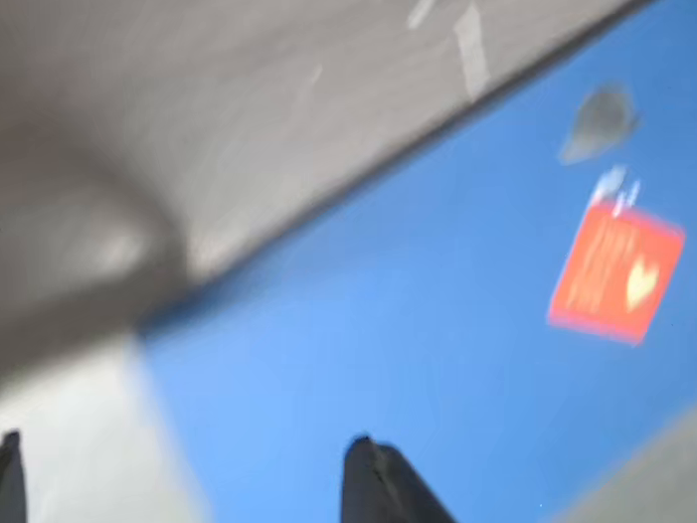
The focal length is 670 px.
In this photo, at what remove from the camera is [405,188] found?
0.138 metres

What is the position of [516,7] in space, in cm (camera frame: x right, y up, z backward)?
(3.2, 4.7, -13.8)

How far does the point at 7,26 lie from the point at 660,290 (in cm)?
17.2

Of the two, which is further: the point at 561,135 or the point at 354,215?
the point at 561,135

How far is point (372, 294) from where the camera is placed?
14.2cm

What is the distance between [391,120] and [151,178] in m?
0.048

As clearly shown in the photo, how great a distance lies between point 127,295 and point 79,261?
11mm

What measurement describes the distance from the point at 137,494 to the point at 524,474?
0.335 ft

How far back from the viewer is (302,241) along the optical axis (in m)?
0.127

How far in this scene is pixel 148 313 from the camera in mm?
114

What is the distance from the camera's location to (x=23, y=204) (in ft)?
0.307

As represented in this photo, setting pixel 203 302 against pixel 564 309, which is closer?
pixel 203 302

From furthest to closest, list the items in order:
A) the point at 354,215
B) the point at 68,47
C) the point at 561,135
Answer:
the point at 561,135
the point at 354,215
the point at 68,47

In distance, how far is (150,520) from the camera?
130 millimetres

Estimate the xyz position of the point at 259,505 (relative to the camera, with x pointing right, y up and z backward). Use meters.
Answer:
(-0.019, -0.044, -0.144)

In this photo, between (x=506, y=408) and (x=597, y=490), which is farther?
(x=597, y=490)

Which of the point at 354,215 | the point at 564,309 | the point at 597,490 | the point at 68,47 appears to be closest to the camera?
the point at 68,47

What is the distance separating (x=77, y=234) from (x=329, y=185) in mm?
48

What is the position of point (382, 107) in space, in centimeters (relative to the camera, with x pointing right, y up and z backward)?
(0.6, 2.7, -12.8)

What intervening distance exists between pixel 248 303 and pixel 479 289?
5.6 cm

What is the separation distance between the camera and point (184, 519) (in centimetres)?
13.4

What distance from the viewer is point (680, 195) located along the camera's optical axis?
19.1 cm

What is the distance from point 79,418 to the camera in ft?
0.370
